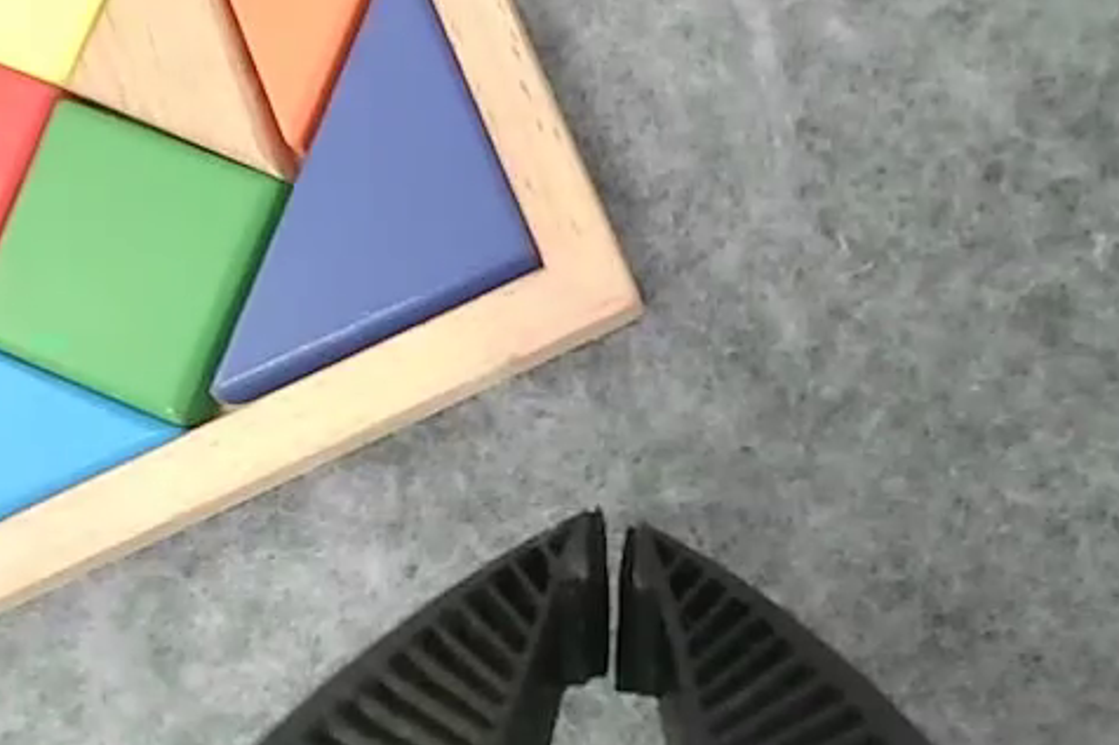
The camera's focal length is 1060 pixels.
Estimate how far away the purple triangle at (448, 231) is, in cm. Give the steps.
True size ≈ 3.4 cm
Edges: (302, 170), (534, 267)
Apparent size = √((534 - 302)² + (267 - 170)²) = 251 px
Depth = focal length · true size / apparent size = 1060 · 3.4 / 251 = 14.4 cm
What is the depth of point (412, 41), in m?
0.140
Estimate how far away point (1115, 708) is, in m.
0.129
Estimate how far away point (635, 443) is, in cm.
14.0
